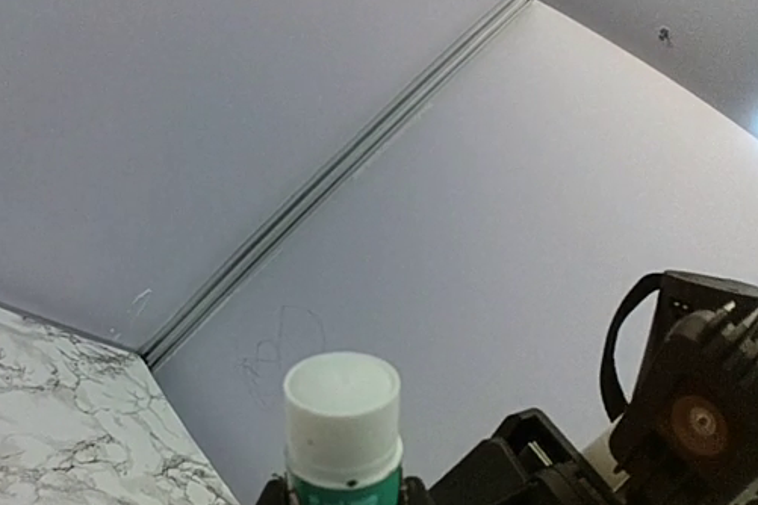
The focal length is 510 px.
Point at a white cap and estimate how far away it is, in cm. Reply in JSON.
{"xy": [342, 392], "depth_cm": 7.3}
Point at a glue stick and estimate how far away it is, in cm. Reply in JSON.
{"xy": [342, 451], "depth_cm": 6.9}
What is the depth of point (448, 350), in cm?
67.6
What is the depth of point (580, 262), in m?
0.660
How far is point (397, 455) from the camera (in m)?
0.075
